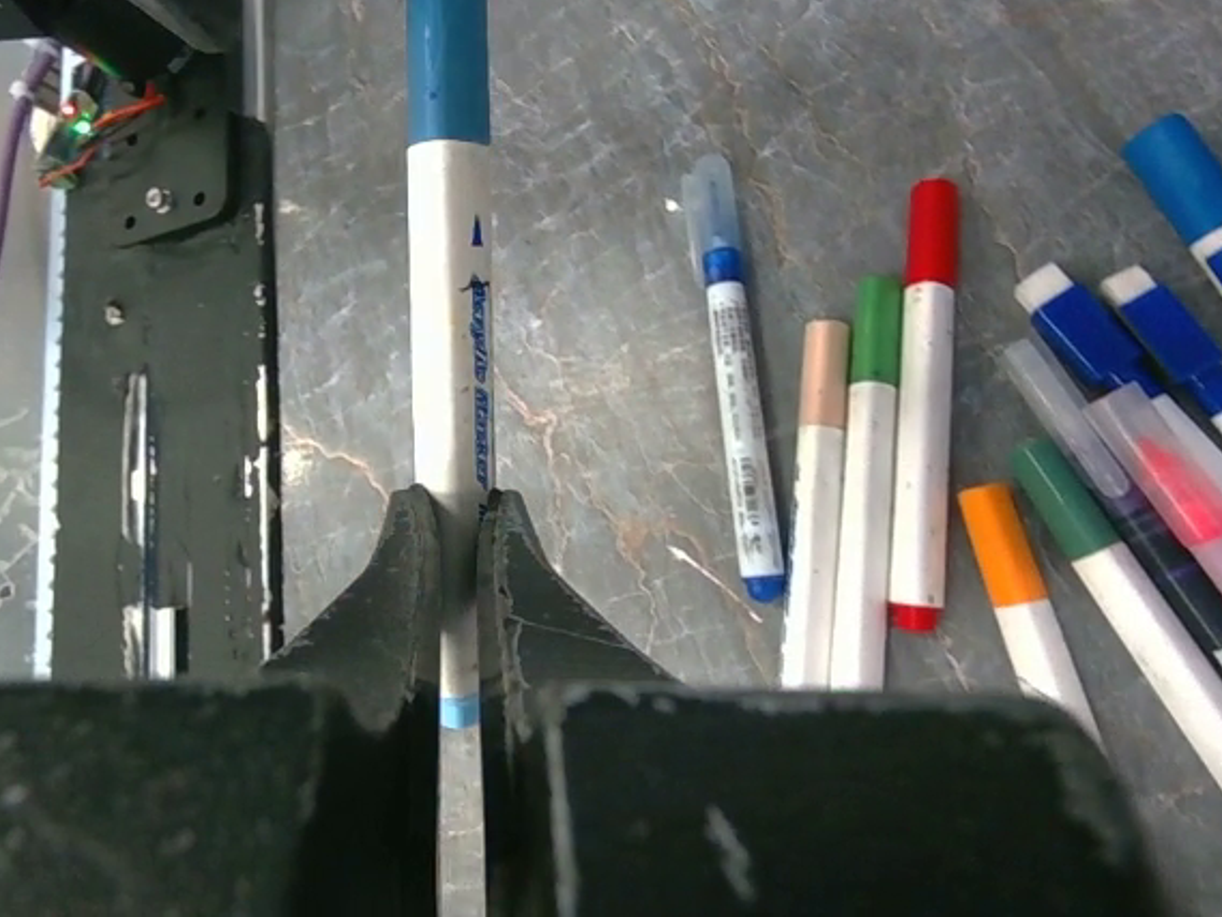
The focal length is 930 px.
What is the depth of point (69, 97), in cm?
43.9
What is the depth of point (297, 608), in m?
0.339
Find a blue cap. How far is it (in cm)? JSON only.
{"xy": [1173, 164], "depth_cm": 22.6}
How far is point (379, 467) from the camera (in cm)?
33.4
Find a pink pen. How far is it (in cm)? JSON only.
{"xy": [1180, 488], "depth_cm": 21.2}
